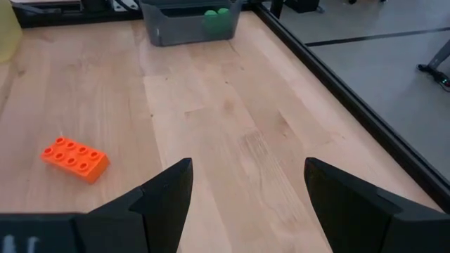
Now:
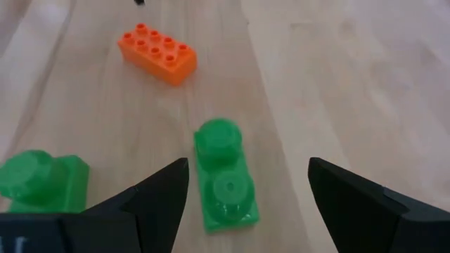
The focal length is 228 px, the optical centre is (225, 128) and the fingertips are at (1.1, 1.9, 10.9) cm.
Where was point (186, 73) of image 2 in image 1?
[99, 172]
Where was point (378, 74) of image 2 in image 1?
[248, 144]
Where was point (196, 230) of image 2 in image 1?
out of view
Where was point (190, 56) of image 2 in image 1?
[100, 160]
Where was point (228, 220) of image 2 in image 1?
out of view
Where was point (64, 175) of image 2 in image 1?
out of view
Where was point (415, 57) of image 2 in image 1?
[273, 125]
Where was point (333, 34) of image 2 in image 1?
[217, 114]
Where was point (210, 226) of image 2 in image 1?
out of view
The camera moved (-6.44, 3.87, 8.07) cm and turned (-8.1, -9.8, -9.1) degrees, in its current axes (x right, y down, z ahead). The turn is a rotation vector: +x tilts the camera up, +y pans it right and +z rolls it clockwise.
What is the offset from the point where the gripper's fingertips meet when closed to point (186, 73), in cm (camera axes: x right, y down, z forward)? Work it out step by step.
Same point in image 1: (99, 172)
Lens distortion: small
With the camera's turn undone = (99, 172) rotated by (8.1, 9.8, 9.1) degrees = (145, 122)
Parallax in y = 122 − 73 = 49 px
Pixels from centre = 122 − 128 = -6 px
Depth = (focal length × move down − pixels from centre × move ahead) / parallax = (228 × 3.87 − (-6) × 8.07) / 49 = (882.36 − (-48.42)) / 49 = 930.78 / 49 = 19.0 cm
Right of the camera = (x − centre x) × depth / focal length = (186 − 225) × 19.0 / 228 = -3.2 cm
Down from the camera = (y − centre y) × depth / focal length = (73 − 128) × 19.0 / 228 = -4.6 cm
From the fingertips = (right, down, depth) − fingertips = (-3.2, -4.6, 19.0) − (1.1, 1.9, 10.9) = (-4.3, -6.5, 8.1) cm
Is that point where the fingertips would close? no
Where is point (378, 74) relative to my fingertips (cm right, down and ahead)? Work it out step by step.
Same point in image 1: (248, 144)
Lens distortion: small
With the camera's turn undone = (248, 144) rotated by (8.1, 9.8, 9.1) degrees = (288, 118)
Parallax in x = 288 − 378 = -90 px
Pixels from centre = 288 − 225 = 63 px
Depth = (focal length × move right − pixels from centre × move ahead) / parallax = (228 × (-6.44) − 63 × 8.07) / (-90) = (-1468.32 − 508.41) / (-90) = -1976.73 / (-90) = 22.0 cm
Right of the camera ≈ 15.0 cm
Down from the camera ≈ -5.3 cm
From the fingertips = (right, down, depth) − fingertips = (15.0, -5.3, 22.0) − (1.1, 1.9, 10.9) = (13.9, -7.2, 11.1) cm
Is that point where the fingertips would close? no
